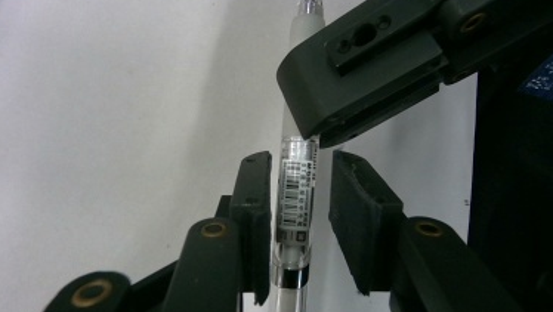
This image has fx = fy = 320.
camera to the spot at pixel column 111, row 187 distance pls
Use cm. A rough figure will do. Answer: 16
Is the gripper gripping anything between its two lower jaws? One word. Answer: No
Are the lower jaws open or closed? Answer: Partly open
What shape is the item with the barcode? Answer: It is long, thin and cylindrical, like a pen.
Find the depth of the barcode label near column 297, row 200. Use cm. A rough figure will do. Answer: 9
